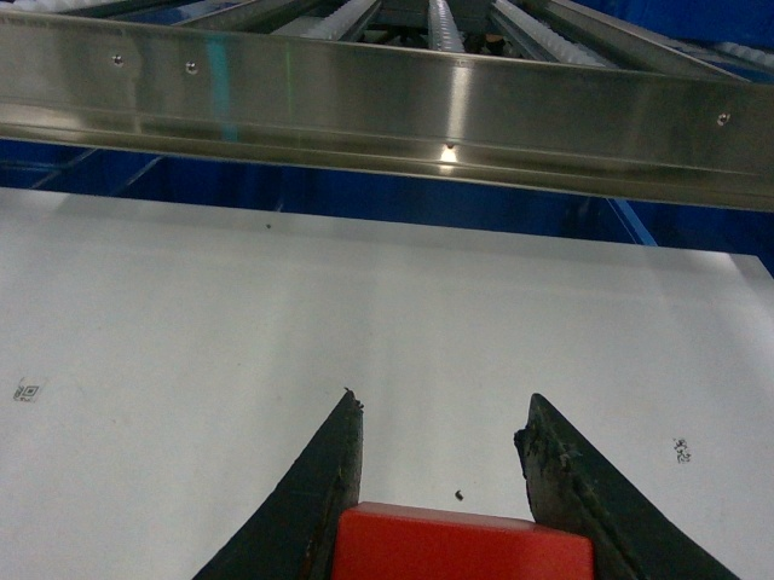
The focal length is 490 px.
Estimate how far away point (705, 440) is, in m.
0.351
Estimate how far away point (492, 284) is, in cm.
44.7
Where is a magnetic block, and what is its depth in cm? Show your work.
Pixel: (463, 545)
Endpoints: (336, 541), (590, 541)
Span in the image = 590 − 336 = 254 px
Physical span ≈ 3.5 cm
Depth = focal length × physical span / span in the image = 490 × 3.5 / 254 = 6.8 cm
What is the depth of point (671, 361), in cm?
40.0
